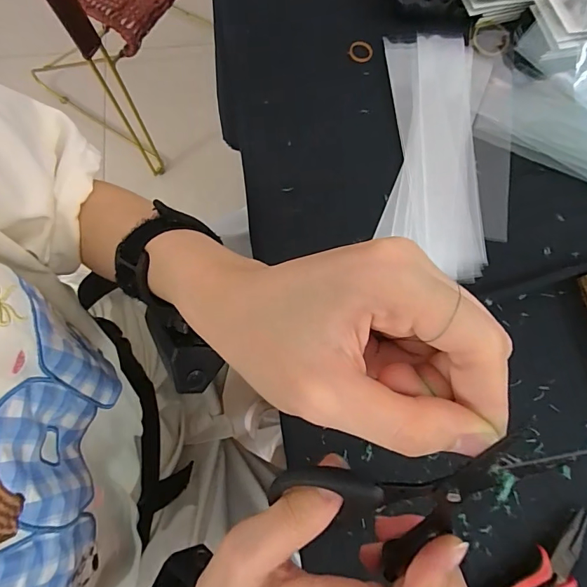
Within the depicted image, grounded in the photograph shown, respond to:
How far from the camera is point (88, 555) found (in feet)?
0.85

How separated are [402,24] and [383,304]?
1.061 ft

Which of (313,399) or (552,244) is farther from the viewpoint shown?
(552,244)

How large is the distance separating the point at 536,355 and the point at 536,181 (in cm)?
13.5

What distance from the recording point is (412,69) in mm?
334

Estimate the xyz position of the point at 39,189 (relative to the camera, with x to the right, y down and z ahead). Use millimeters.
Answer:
(-154, -65, 243)

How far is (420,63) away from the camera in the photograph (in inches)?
13.18

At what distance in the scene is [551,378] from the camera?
29.9 cm

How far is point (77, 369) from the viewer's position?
25.0 centimetres

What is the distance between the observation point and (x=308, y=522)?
165 mm

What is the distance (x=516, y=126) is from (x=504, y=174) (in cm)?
4.4

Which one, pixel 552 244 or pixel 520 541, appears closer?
pixel 520 541

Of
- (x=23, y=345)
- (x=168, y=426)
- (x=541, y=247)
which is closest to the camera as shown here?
(x=23, y=345)

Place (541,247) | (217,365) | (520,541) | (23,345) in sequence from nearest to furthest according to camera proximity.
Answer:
1. (23,345)
2. (217,365)
3. (520,541)
4. (541,247)

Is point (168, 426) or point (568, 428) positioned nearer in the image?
point (568, 428)

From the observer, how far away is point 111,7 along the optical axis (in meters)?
0.69

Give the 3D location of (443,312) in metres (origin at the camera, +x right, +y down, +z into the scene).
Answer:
(0.043, 0.004, 0.121)

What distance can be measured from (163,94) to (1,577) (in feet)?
3.94

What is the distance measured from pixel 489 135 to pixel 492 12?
115mm

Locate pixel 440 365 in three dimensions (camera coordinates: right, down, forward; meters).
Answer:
(0.048, 0.022, 0.140)

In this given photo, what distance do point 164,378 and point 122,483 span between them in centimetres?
11.2

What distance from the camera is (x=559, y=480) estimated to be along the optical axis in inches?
11.35

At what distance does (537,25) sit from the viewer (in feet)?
1.01
